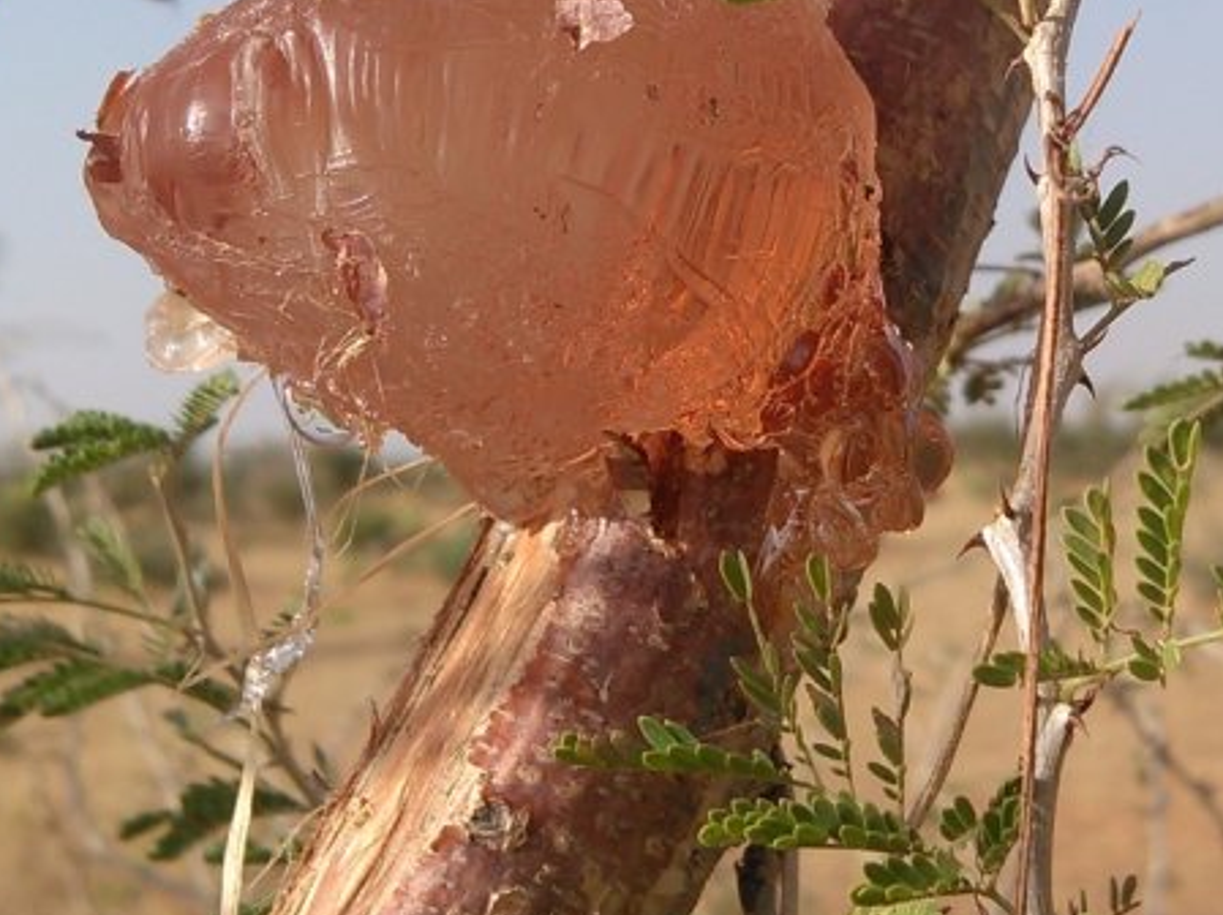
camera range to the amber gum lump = 154 mm
